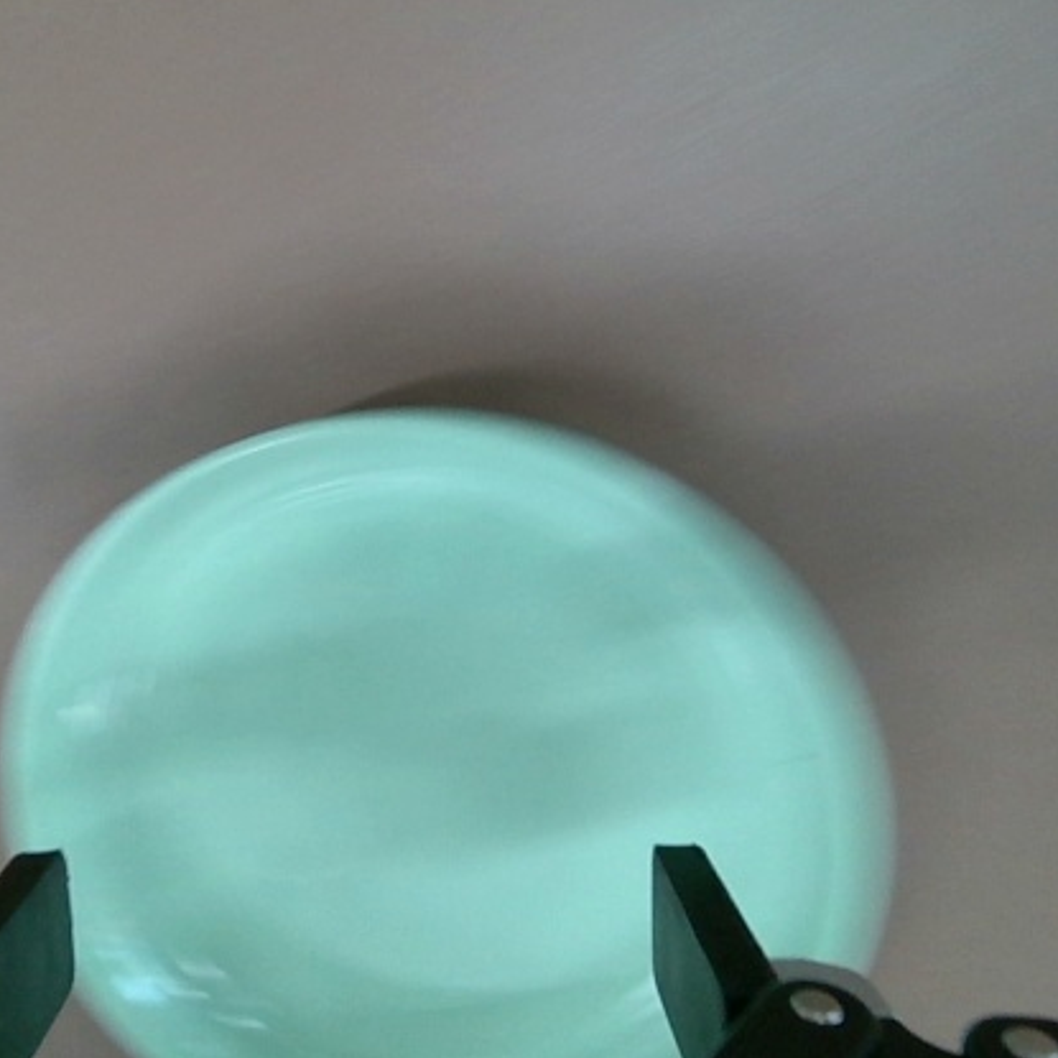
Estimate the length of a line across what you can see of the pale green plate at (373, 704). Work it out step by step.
Actual size ≈ 20.9 cm
Opposite edges: (3, 762), (883, 762)
Apparent size = 883 − 3 = 880 px
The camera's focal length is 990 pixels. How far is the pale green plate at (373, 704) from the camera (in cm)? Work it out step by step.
Distance = focal length × actual size / apparent size = 990 × 20.9 / 880 = 23.5 cm
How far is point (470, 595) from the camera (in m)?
0.23
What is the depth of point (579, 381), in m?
0.22
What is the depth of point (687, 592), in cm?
21.6
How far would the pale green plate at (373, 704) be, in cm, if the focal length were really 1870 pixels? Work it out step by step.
Distance = focal length × actual size / apparent size = 1870 × 20.9 / 880 = 44.4 cm
